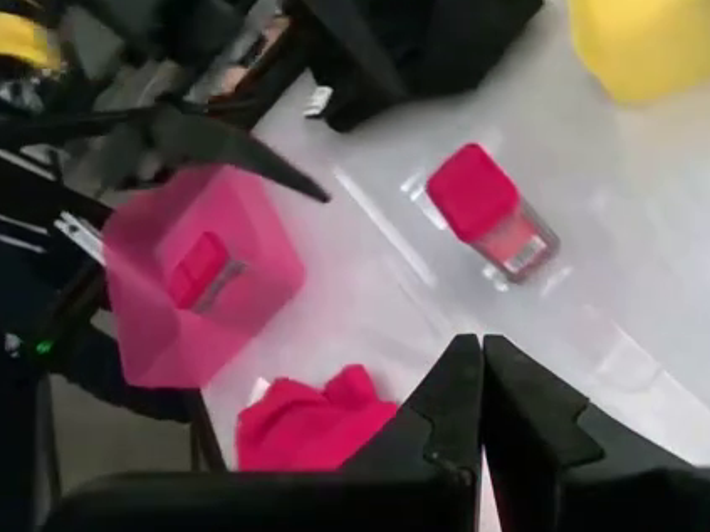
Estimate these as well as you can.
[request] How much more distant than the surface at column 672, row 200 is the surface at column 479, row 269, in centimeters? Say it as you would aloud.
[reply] eight centimetres
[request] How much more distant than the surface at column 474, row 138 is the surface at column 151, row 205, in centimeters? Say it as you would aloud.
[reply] twenty-three centimetres
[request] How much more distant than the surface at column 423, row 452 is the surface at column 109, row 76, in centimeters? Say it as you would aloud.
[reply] ninety-three centimetres
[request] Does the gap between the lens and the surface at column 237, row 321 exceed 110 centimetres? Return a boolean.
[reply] false
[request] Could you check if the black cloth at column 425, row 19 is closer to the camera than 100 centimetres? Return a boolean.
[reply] true
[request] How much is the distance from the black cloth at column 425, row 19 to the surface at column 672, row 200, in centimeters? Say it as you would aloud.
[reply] twenty-six centimetres
